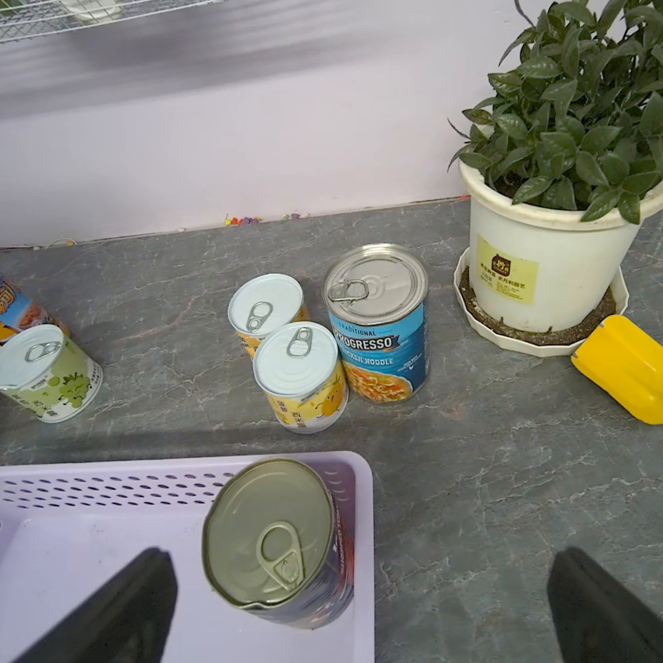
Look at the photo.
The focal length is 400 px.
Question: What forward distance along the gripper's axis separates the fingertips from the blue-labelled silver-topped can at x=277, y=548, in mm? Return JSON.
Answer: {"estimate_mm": 81}

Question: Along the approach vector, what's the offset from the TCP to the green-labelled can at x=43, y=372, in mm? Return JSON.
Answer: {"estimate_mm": 264}

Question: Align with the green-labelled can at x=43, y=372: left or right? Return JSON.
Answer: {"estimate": "left"}

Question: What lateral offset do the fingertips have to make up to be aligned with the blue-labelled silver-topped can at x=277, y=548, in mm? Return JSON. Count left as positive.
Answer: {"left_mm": 43}

